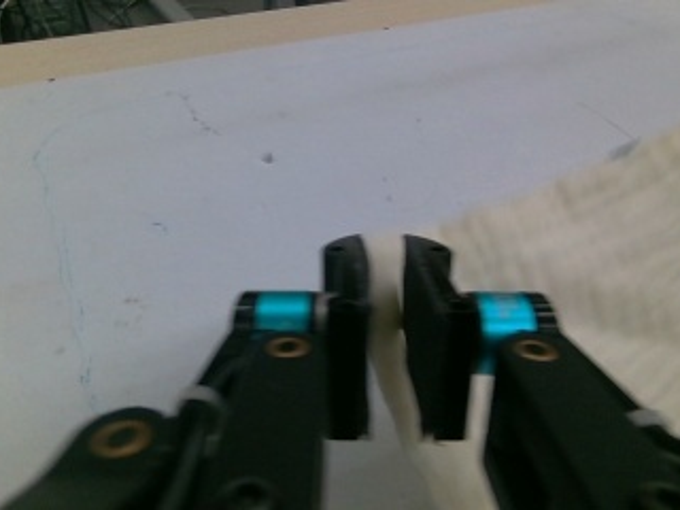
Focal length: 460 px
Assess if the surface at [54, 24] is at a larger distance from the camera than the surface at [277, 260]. yes
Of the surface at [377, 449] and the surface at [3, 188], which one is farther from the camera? the surface at [3, 188]
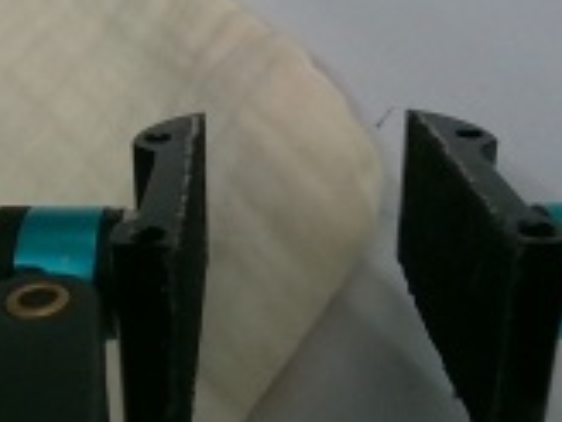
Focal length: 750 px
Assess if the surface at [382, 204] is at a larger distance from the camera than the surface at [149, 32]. no
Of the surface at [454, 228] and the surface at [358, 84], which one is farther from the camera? the surface at [358, 84]
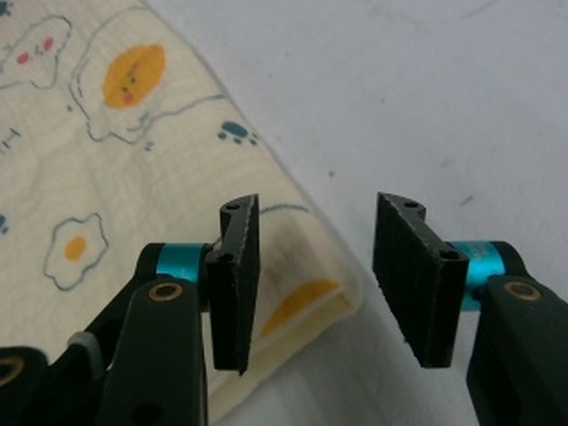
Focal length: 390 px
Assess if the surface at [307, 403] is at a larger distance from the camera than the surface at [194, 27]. no
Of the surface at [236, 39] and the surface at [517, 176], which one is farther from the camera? the surface at [236, 39]
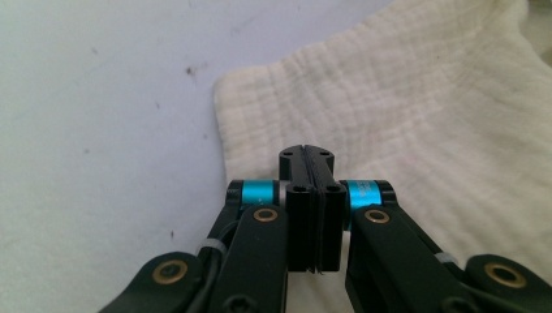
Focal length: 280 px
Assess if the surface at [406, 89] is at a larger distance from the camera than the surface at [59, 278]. yes
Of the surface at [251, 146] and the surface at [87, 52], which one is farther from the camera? the surface at [87, 52]
